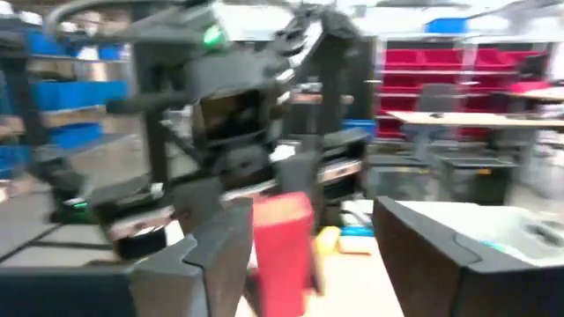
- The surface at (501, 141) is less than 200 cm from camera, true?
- Nope.
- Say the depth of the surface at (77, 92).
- The distance from the camera to the surface at (77, 92) comes out to 369.5 cm.
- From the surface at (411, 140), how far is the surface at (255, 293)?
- The segment joining the surface at (411, 140) and the surface at (255, 293) has a length of 381.8 cm.
